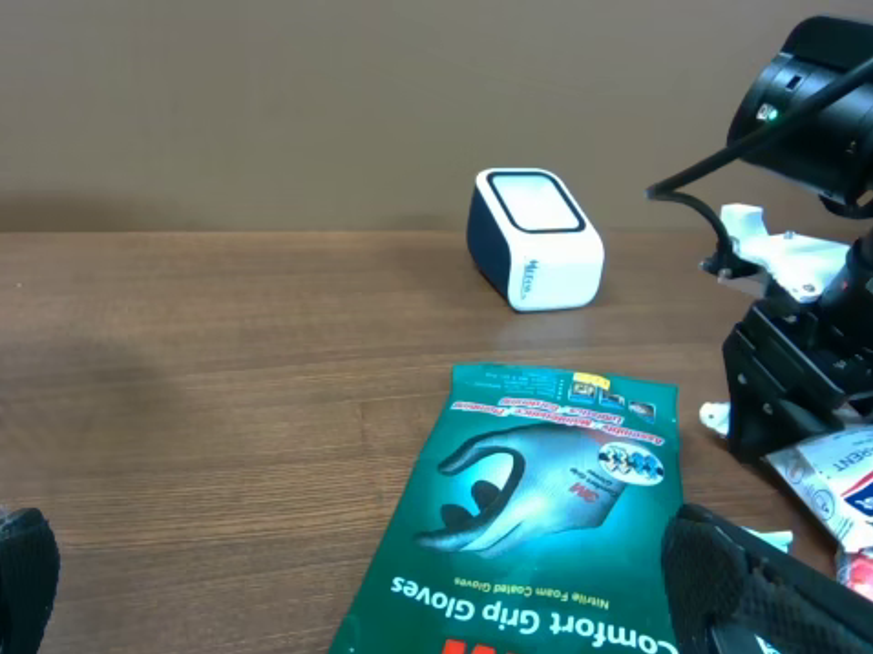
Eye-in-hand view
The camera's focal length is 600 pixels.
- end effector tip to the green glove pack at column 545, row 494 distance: 8.6 inches
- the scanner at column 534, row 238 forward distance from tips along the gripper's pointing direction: 15.5 inches
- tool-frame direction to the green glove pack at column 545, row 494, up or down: down
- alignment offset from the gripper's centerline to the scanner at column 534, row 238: right 5.4 inches and down 2.8 inches
